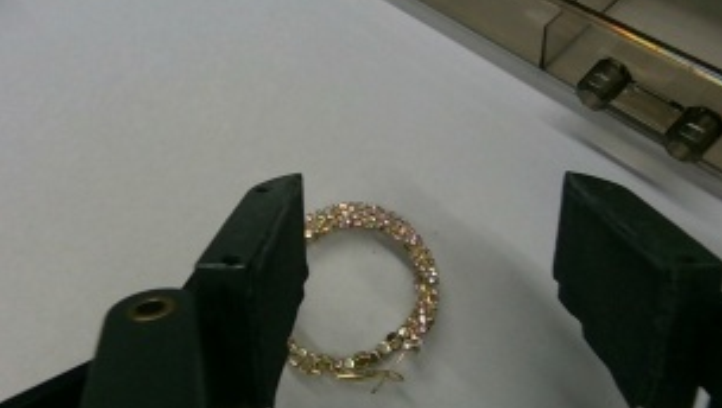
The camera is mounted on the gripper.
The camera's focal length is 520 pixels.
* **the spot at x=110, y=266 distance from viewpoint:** 0.151 meters
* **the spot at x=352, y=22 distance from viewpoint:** 0.185 meters
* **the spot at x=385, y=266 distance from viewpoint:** 0.134 meters
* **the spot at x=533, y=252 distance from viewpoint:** 0.128 meters
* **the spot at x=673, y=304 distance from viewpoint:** 0.065 meters
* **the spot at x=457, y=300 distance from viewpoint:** 0.125 meters
